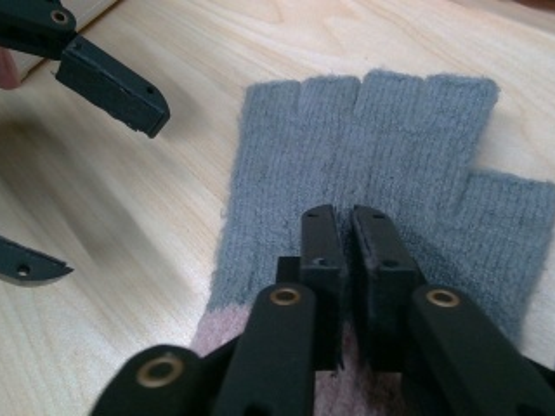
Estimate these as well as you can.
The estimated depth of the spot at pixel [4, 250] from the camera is 11.0 centimeters.
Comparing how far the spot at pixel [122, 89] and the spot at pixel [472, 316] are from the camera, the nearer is the spot at pixel [472, 316].
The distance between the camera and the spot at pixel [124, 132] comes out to 19.0 centimeters.
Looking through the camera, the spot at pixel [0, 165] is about 20.3 centimeters away.
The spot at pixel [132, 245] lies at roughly 16.2 centimeters from the camera.
